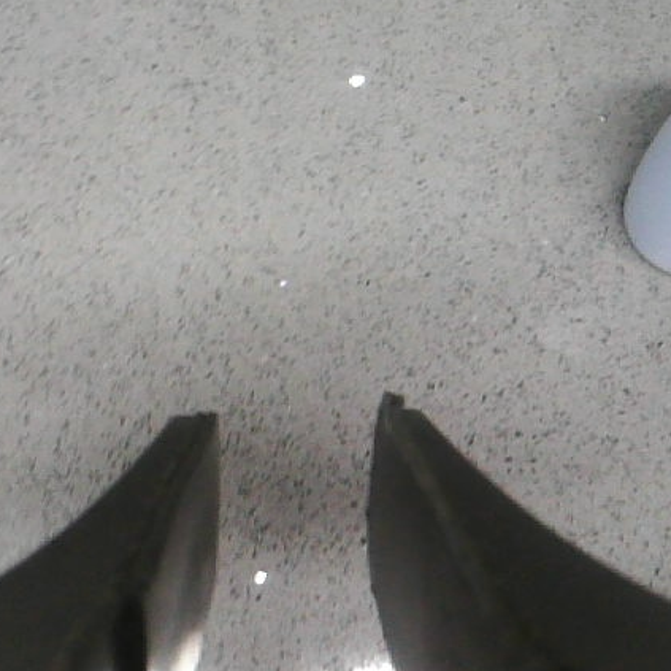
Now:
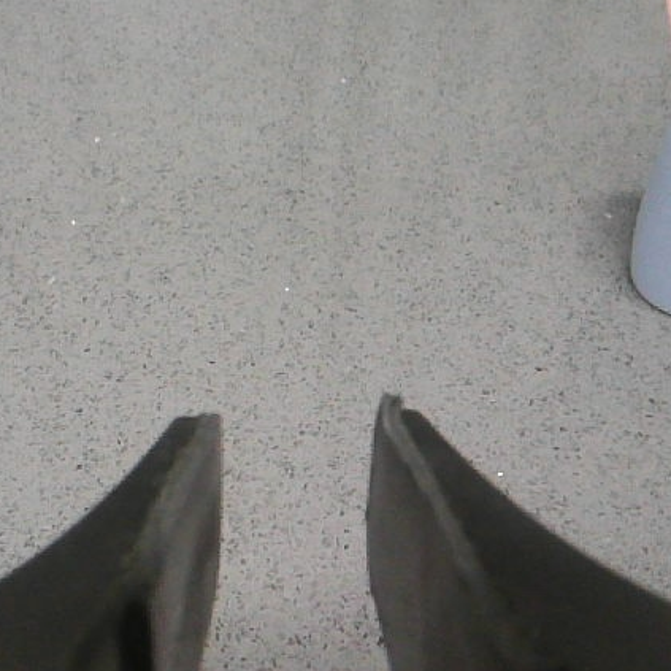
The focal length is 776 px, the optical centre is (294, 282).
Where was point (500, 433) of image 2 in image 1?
hidden
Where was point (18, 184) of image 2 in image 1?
out of view
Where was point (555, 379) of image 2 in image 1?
[516, 366]
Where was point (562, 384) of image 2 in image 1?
[523, 372]
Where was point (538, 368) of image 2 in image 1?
[496, 350]
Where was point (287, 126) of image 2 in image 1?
out of view
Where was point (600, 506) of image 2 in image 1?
hidden
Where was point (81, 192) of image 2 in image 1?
out of view
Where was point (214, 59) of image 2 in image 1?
out of view
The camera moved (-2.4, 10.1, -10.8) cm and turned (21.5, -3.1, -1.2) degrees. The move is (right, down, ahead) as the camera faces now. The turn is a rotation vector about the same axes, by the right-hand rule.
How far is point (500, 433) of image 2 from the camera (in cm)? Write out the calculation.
Match in image 1: hidden, so can't triangulate
Estimated depth ≈ 36.7 cm
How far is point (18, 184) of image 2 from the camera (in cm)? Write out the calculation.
Match in image 1: out of view, so can't triangulate
Estimated depth ≈ 48.0 cm
